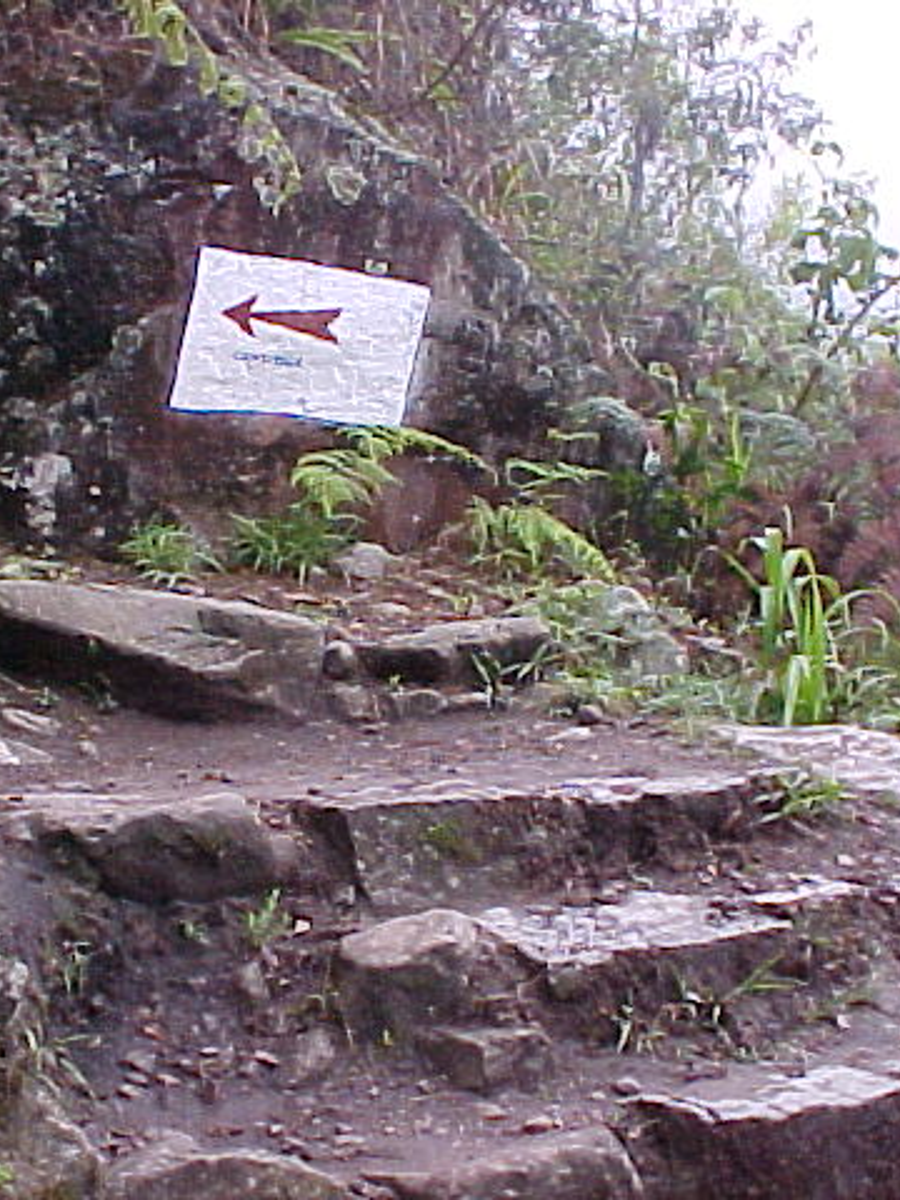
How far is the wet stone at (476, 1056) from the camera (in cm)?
316.0
